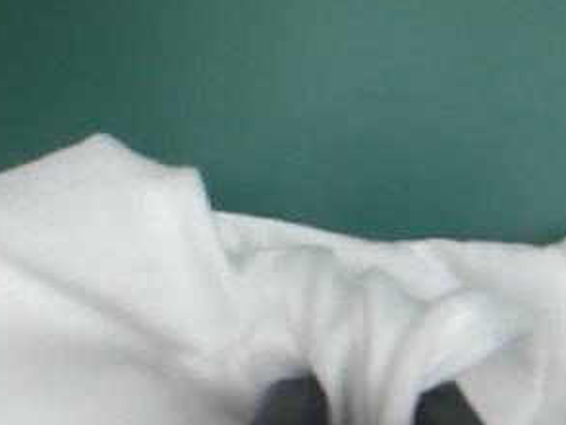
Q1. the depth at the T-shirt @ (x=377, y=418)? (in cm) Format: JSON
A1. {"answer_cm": 11.4}

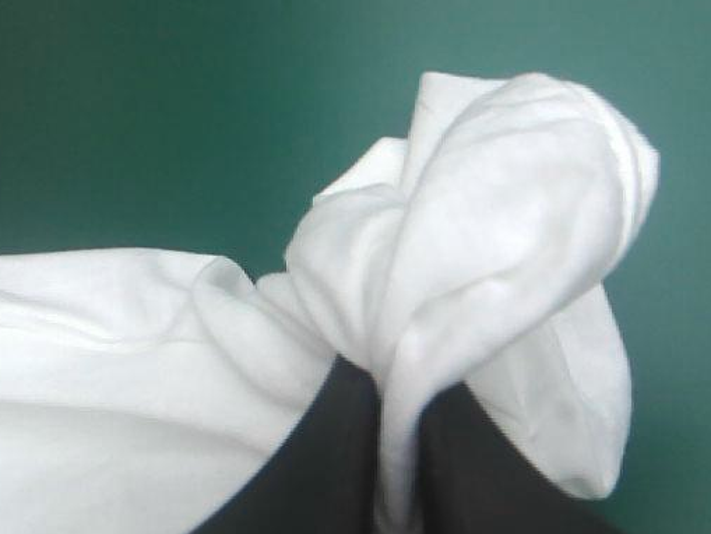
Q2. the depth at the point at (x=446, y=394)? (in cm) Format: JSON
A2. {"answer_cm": 9.9}

